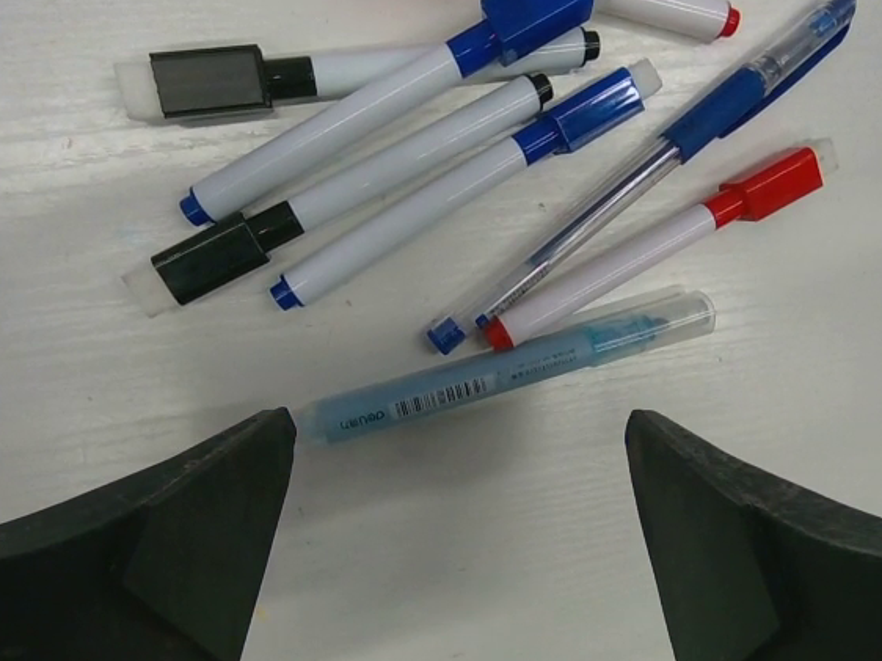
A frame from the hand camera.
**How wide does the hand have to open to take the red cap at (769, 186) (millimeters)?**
12

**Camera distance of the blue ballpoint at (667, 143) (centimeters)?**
16.5

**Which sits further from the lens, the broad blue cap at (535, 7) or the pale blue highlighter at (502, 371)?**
pale blue highlighter

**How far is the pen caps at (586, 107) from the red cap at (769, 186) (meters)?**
0.058

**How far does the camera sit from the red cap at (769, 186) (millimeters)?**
169

